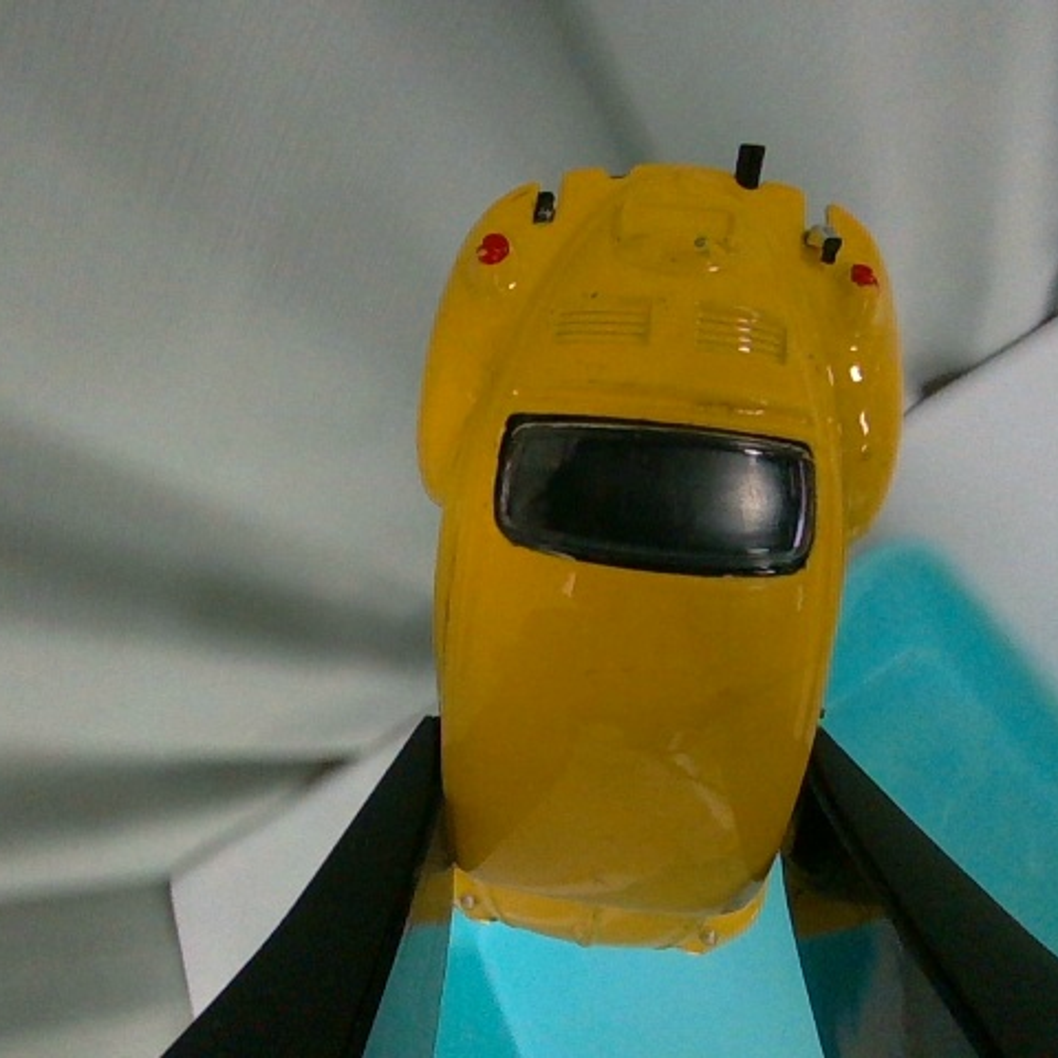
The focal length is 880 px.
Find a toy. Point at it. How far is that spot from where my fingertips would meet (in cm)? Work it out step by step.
Where the fingertips would meet: pixel (594, 727), depth ≈ 10.2 cm
Toy: pixel (662, 397), depth ≈ 7.3 cm
Forward = object depth - fingertip depth = 7.3 - 10.2 = -2.9 cm
Right of the fingertips ≈ 0.3 cm
Down from the fingertips ≈ -3.3 cm
Straight-line distance = √(forward² + right² + down²) = √((-2.9)² + 0.3² + (-3.3)²) = 4.4 cm
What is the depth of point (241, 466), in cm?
19.9
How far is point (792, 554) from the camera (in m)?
0.07
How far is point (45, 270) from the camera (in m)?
0.14
